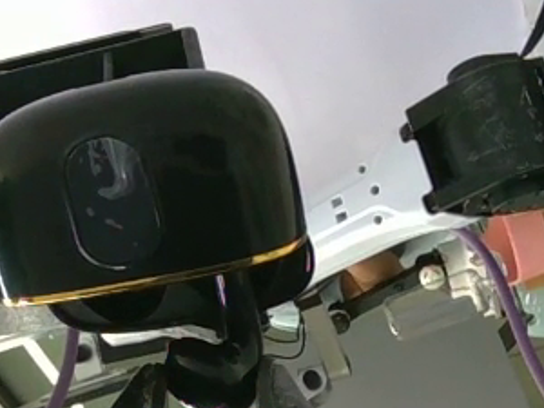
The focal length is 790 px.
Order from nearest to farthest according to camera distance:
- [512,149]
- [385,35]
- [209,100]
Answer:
[209,100] → [512,149] → [385,35]

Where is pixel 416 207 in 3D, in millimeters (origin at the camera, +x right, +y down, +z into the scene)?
(85, 3, 477)

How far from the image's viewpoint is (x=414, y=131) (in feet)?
1.557

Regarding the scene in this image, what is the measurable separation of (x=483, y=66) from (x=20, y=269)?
37.9cm

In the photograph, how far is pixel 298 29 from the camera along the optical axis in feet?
2.502

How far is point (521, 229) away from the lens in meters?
0.902

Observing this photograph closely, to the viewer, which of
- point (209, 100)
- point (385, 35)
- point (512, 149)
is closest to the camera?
point (209, 100)

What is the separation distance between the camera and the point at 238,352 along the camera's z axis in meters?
0.139

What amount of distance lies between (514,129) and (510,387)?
237.5 centimetres

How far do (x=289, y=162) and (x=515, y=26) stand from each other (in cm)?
71.7

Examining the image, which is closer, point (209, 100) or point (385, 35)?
point (209, 100)

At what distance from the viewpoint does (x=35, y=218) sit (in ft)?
0.394

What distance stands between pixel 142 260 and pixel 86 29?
2.163 feet

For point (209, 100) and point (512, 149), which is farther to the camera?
point (512, 149)

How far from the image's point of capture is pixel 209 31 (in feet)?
2.473

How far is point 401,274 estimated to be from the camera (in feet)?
3.847

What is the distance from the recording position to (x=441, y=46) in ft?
2.592

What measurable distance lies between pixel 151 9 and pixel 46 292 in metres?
0.645

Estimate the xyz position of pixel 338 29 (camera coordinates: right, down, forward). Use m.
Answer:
(0.061, -0.163, 0.767)

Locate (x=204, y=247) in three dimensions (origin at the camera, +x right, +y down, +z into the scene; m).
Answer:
(-0.011, 0.007, 0.121)

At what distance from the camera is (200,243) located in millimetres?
121

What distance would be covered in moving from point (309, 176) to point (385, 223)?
378 mm
